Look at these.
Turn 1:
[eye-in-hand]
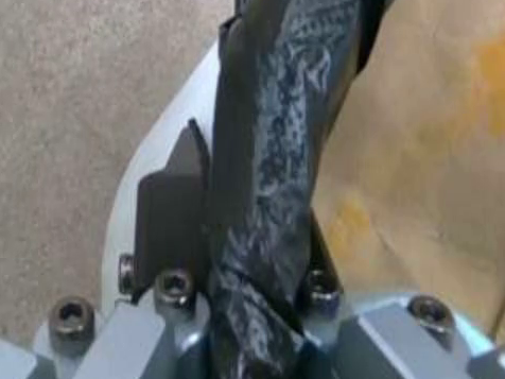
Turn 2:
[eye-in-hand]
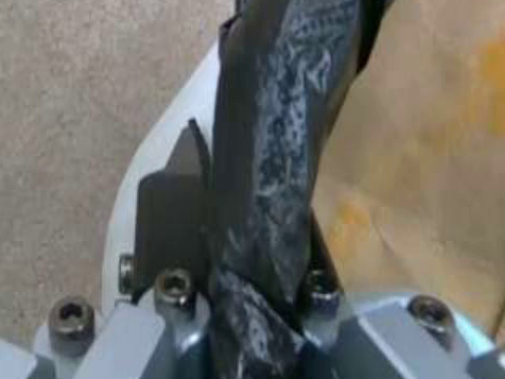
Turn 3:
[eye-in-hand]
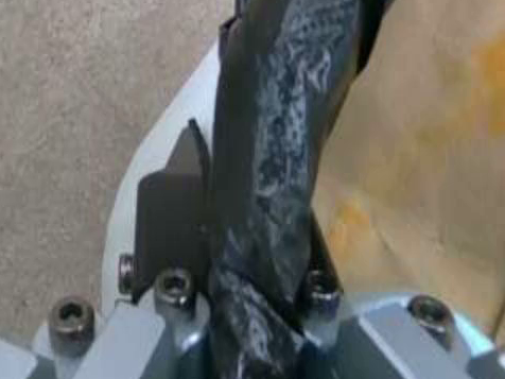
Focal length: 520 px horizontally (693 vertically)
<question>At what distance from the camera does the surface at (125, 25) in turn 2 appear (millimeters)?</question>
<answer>About 453 mm</answer>
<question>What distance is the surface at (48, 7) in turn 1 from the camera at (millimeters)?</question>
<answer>About 430 mm</answer>
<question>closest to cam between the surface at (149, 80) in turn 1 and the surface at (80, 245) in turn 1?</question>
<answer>The surface at (80, 245) in turn 1</answer>
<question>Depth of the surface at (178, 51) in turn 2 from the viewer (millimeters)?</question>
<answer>About 480 mm</answer>
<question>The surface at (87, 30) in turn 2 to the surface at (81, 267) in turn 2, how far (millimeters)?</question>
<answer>About 155 mm</answer>
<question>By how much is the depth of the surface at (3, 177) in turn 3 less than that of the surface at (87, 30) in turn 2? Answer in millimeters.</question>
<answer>65 mm</answer>
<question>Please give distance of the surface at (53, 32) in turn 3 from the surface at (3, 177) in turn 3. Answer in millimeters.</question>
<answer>About 104 mm</answer>
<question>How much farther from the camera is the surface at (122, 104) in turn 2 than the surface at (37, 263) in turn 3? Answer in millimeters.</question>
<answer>68 mm</answer>
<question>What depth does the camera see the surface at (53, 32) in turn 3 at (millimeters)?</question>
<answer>About 409 mm</answer>
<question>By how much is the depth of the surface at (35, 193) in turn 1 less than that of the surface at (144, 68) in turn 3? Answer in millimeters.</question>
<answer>59 mm</answer>
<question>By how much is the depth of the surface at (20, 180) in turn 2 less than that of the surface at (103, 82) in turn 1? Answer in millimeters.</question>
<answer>72 mm</answer>
